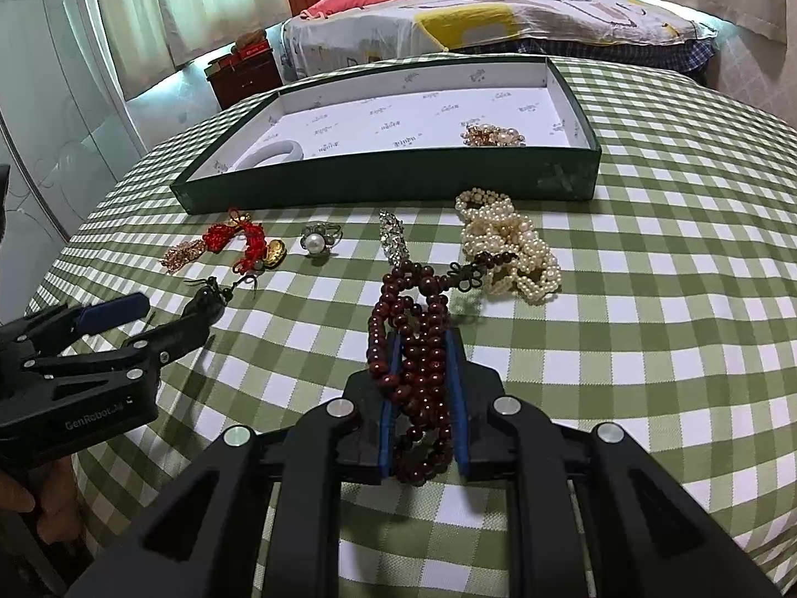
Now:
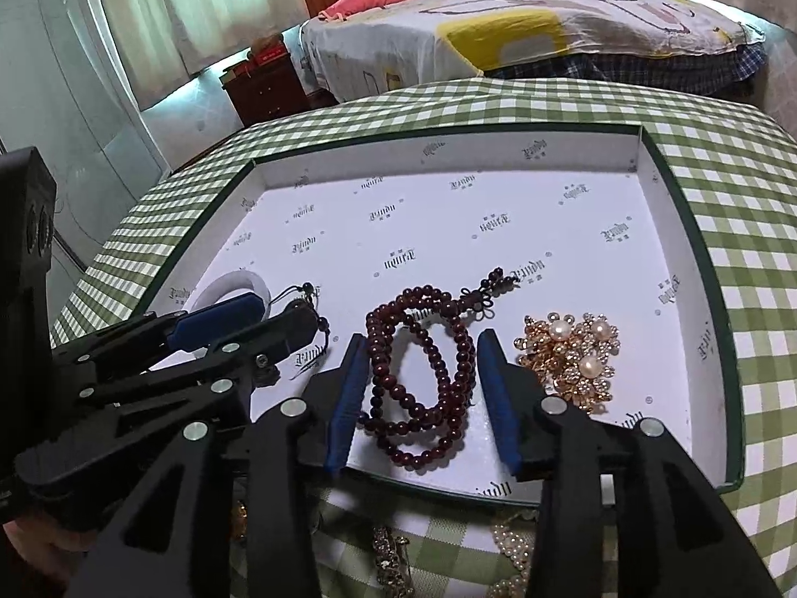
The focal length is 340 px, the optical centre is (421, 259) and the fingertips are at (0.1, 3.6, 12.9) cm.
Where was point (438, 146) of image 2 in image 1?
[415, 75]
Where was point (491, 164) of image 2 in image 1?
[449, 86]
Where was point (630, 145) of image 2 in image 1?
[541, 70]
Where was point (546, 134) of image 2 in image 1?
[484, 64]
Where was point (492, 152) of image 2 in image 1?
[450, 79]
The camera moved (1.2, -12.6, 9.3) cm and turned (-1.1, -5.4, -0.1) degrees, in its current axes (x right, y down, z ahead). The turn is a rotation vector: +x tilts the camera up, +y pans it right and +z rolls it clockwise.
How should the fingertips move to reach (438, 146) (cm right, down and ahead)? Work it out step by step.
Match in image 1: (415, 75)
Lens distortion: too large to triangulate
Depth ≈ 23.5 cm
Right of the camera ≈ 1.3 cm
Down from the camera ≈ -8.1 cm
Offset = (right, down, depth) - fingertips = (1.3, -8.1, 23.5) - (0.1, 3.6, 12.9) = (1.2, -11.7, 10.6) cm
Is that point where the fingertips would close? no
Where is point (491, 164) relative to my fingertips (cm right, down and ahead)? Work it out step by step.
Match in image 1: (449, 86)
Lens distortion: too large to triangulate
Depth ≈ 23.2 cm
Right of the camera ≈ 5.0 cm
Down from the camera ≈ -6.8 cm
Offset = (right, down, depth) - fingertips = (5.0, -6.8, 23.2) - (0.1, 3.6, 12.9) = (4.9, -10.4, 10.3) cm
Is that point where the fingertips would close? no
